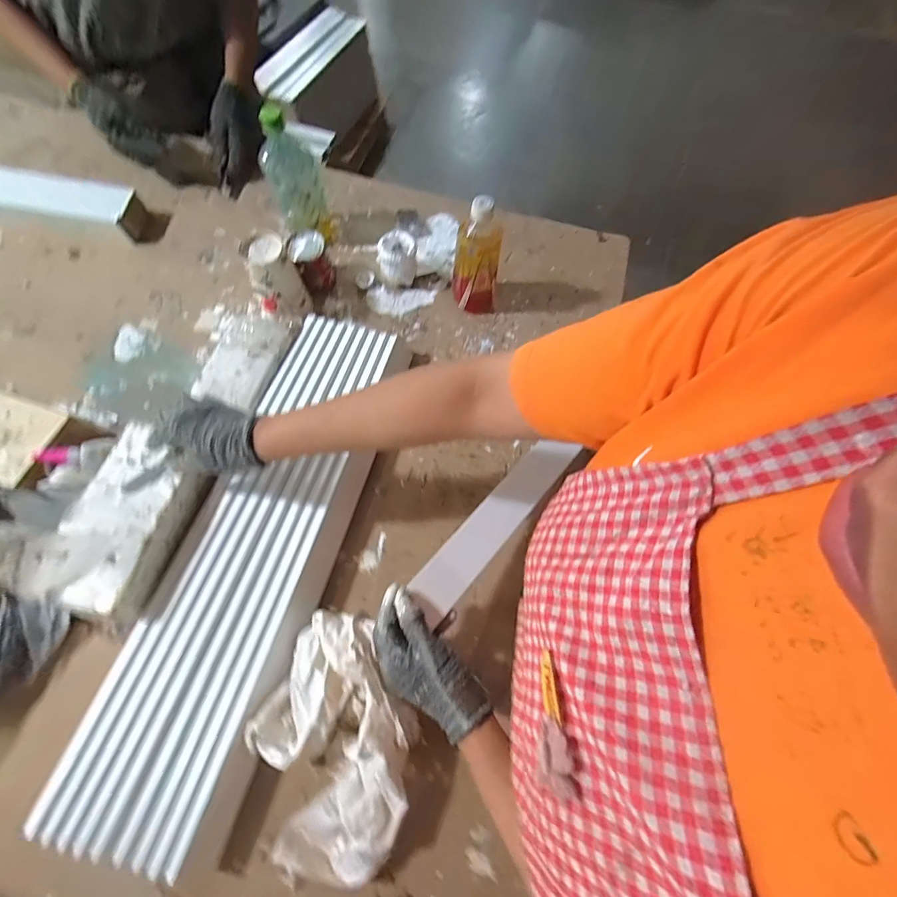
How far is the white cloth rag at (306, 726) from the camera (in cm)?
43.1
